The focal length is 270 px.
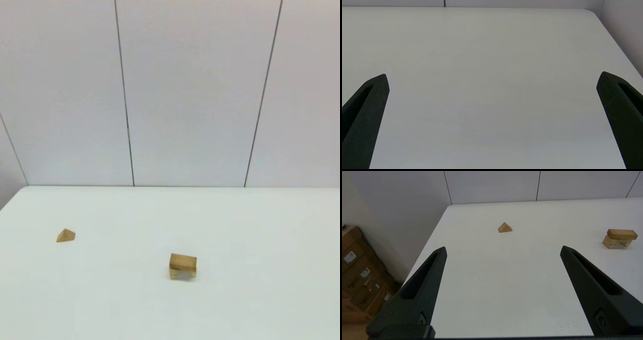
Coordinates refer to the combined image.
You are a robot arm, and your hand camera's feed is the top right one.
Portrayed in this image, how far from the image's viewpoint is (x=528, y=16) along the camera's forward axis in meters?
0.655

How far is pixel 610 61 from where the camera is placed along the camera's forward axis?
0.521m

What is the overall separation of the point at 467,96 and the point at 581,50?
0.257 m

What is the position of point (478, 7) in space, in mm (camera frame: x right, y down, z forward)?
(-37, -194, 690)

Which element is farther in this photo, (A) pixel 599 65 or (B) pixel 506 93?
(A) pixel 599 65

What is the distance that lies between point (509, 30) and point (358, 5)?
396 mm

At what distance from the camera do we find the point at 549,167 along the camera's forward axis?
330 mm

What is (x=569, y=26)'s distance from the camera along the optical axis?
62.4cm

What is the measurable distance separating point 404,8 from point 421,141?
1.420 ft

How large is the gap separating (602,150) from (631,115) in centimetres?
27.8

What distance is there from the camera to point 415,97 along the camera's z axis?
41.4cm

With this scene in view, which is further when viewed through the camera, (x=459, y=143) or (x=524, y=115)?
(x=524, y=115)

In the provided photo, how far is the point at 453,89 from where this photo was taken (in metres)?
0.433

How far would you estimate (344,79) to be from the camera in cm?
43.9

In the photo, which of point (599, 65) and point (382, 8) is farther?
point (382, 8)

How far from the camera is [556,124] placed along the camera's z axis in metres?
0.387

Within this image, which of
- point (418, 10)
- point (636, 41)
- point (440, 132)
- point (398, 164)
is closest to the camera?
point (398, 164)

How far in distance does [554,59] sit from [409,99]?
27.2 centimetres

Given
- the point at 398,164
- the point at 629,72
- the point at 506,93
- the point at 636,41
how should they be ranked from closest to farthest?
the point at 398,164 < the point at 506,93 < the point at 629,72 < the point at 636,41

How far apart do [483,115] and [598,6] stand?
0.485 meters

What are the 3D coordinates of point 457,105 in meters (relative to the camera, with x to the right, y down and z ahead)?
(-0.054, 0.032, 0.405)

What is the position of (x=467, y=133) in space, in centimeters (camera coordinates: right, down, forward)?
(-3.5, 6.6, 36.4)

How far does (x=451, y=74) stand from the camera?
0.465m
